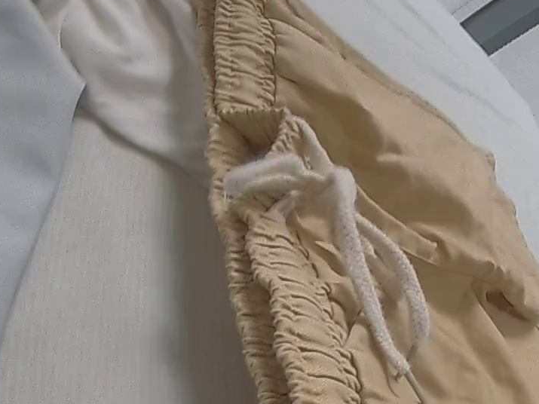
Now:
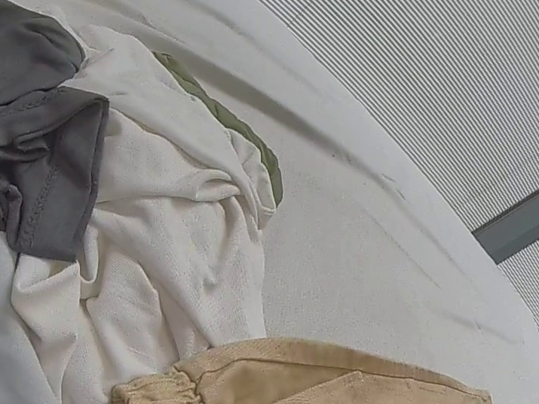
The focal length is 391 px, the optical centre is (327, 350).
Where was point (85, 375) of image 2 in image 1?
[81, 27]
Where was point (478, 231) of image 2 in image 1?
[464, 23]
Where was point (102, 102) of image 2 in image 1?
out of view
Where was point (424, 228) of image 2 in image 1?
[402, 0]
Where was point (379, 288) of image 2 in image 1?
[357, 32]
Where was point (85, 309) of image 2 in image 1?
out of view
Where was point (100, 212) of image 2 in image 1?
out of view
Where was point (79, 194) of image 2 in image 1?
out of view
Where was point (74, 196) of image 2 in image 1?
out of view
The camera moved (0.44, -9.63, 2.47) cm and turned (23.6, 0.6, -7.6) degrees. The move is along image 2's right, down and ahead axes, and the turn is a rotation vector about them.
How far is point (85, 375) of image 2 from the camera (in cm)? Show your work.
In image 1: (81, 27)
Lens distortion: too large to triangulate
Depth ≈ 13.2 cm
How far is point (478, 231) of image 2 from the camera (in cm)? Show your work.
In image 1: (464, 23)
Lens distortion: too large to triangulate
Depth ≈ 142.7 cm
